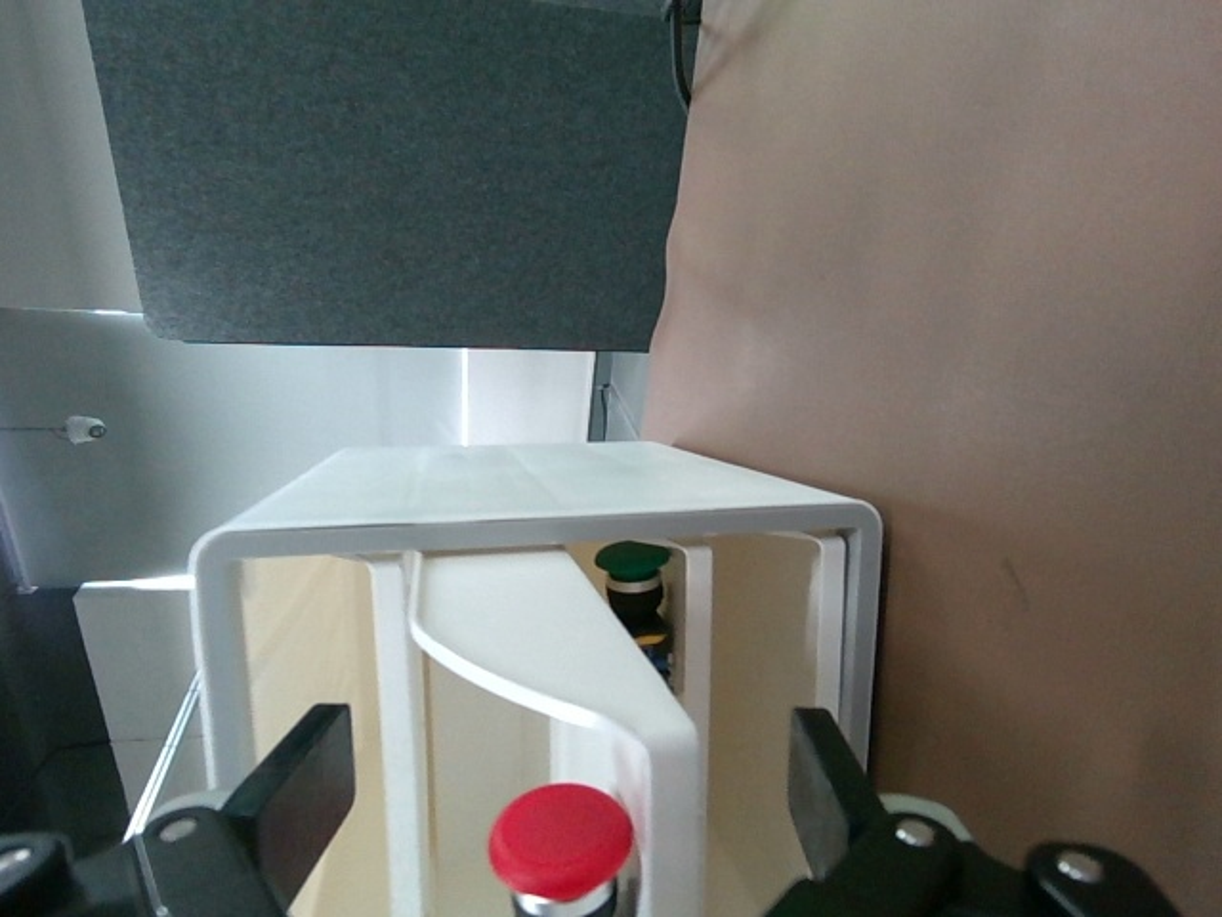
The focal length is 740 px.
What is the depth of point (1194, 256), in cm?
20.2
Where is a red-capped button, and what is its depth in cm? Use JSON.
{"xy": [562, 839], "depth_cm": 18.4}
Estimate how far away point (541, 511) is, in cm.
31.8
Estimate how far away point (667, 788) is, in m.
0.166
